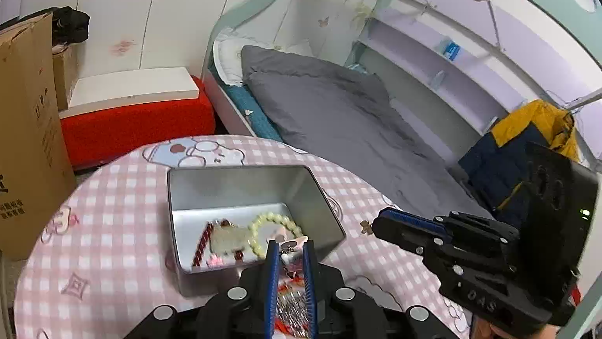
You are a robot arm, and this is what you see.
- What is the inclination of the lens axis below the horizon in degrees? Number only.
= 37
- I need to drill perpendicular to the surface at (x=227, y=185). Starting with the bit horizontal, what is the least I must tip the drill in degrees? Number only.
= 1
